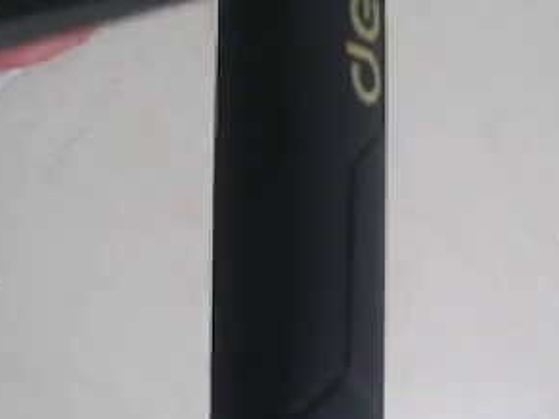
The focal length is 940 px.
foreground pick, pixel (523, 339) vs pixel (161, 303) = pixel (161, 303)
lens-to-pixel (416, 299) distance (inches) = 14.7
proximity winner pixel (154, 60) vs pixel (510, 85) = pixel (154, 60)
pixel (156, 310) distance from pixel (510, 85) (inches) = 6.5
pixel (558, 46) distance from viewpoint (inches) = 15.0
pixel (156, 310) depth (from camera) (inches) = 13.2
